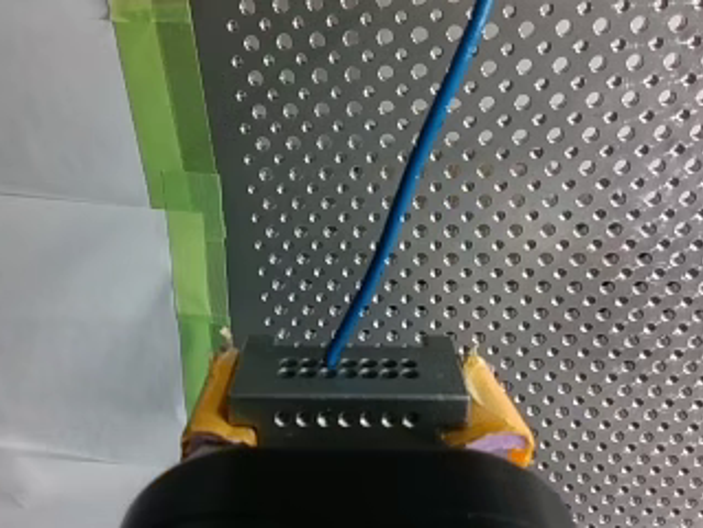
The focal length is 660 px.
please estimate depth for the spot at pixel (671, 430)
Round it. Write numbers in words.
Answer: nineteen inches
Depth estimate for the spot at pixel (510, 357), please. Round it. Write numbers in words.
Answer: eighteen inches
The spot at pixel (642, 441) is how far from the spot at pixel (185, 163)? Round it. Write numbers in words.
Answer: fifteen inches
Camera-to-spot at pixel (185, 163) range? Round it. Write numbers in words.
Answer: seventeen inches
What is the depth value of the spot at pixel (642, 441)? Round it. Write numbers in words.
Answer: nineteen inches
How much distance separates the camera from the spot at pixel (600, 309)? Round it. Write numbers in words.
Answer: seventeen inches
